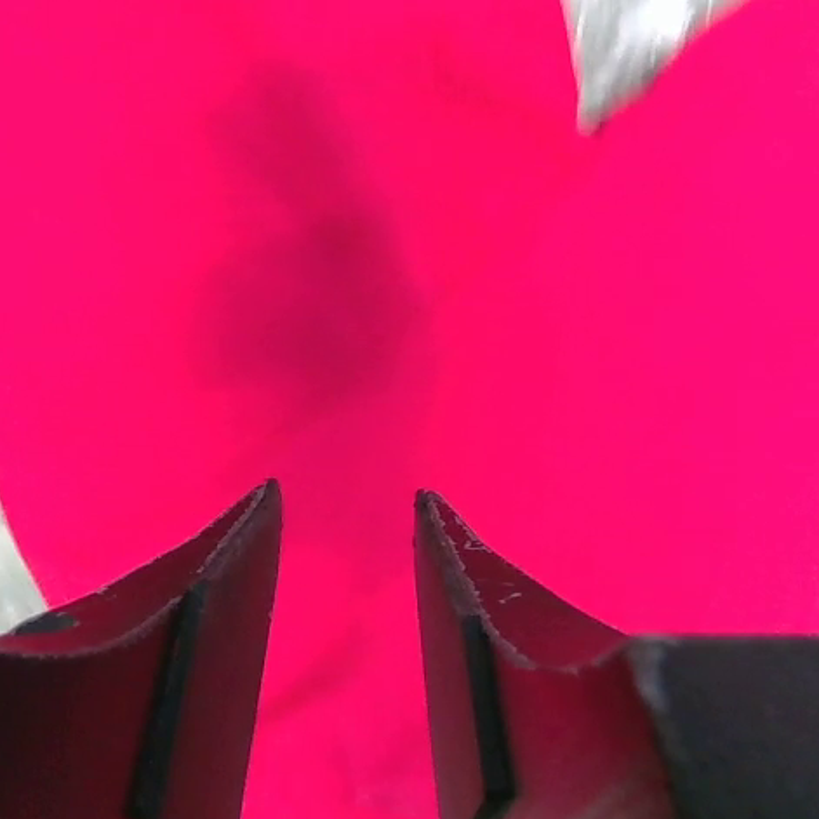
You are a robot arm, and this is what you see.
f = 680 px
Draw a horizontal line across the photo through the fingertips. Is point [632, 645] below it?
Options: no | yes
yes
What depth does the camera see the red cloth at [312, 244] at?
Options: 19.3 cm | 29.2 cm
19.3 cm
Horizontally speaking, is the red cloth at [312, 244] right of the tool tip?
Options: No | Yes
No
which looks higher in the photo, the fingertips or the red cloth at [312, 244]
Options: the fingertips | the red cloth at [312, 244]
the red cloth at [312, 244]
